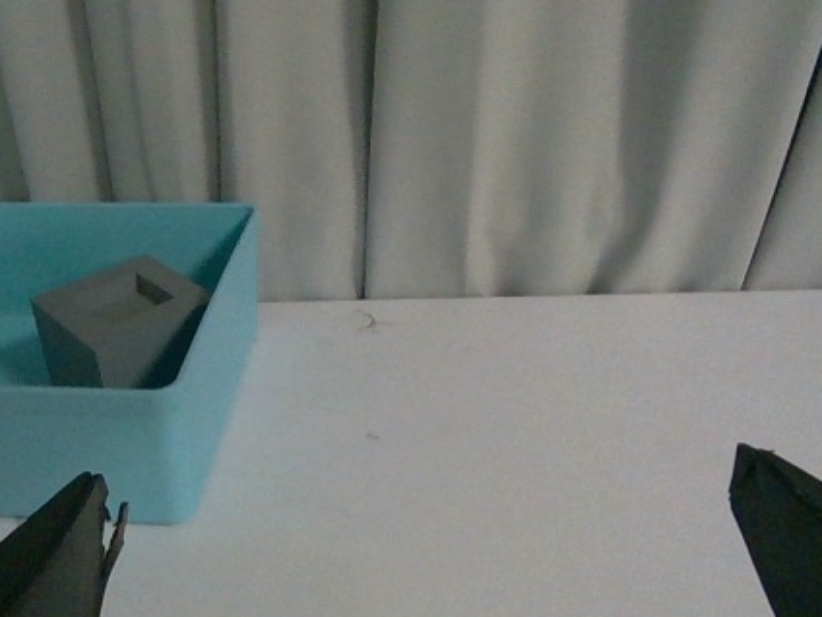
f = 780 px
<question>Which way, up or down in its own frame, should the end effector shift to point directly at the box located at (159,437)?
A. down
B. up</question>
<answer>A. down</answer>
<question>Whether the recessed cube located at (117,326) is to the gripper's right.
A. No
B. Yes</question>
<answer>A. No</answer>
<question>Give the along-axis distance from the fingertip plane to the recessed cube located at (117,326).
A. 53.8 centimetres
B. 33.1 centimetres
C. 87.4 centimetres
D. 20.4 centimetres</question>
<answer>B. 33.1 centimetres</answer>
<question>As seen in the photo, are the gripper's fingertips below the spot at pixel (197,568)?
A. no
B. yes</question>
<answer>A. no</answer>
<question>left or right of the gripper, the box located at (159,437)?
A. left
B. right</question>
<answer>A. left</answer>
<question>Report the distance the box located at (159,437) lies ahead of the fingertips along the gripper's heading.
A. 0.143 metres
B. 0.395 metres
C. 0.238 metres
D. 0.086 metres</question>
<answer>C. 0.238 metres</answer>
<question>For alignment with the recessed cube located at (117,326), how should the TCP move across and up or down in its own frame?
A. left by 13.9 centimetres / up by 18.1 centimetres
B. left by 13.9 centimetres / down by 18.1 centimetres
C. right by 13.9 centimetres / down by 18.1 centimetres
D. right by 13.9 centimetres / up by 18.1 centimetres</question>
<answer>B. left by 13.9 centimetres / down by 18.1 centimetres</answer>
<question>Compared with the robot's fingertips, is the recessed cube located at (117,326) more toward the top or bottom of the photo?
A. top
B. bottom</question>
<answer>A. top</answer>
